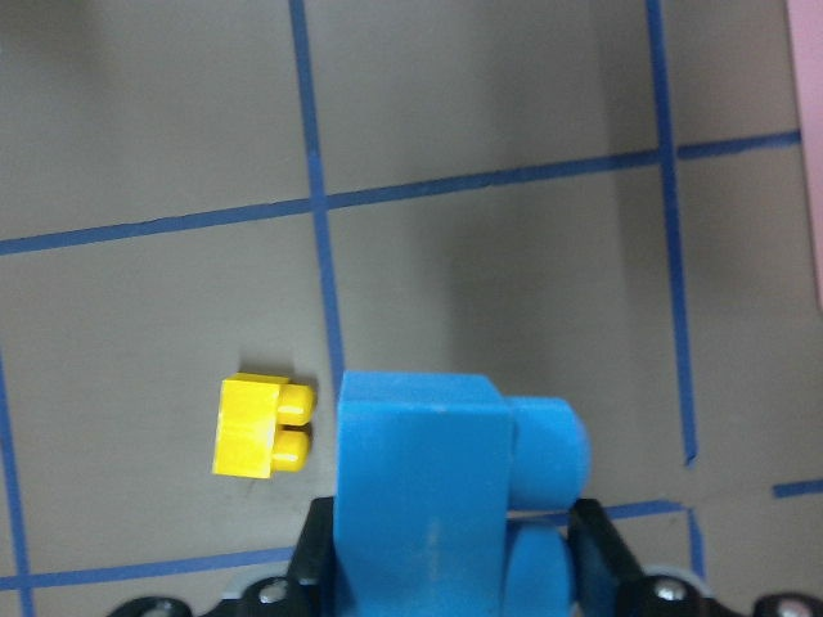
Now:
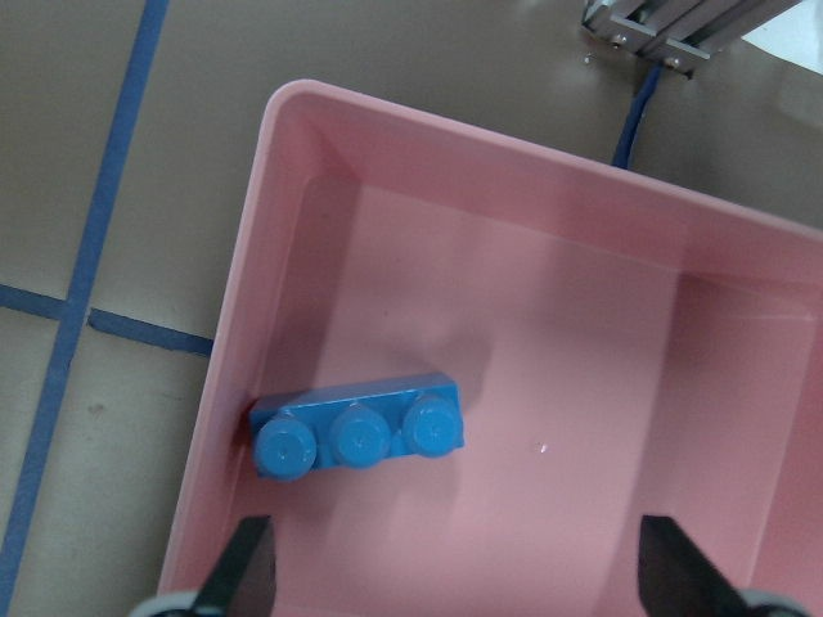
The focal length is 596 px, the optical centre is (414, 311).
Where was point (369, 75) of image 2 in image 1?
out of view
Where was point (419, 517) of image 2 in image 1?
out of view
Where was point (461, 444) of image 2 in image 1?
out of view
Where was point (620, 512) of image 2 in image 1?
out of view
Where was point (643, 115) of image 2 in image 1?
out of view
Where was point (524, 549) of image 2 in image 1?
out of view
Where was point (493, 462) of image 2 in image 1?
out of view
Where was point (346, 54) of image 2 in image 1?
out of view
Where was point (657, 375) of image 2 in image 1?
out of view
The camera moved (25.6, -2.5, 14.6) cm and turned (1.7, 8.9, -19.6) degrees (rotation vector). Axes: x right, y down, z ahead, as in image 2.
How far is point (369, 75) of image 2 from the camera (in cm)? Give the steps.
Same point in image 1: out of view, so can't triangulate
Depth by eye ~ 30.3 cm
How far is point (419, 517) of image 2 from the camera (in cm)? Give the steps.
Same point in image 1: out of view, so can't triangulate
Depth by eye ~ 31.5 cm
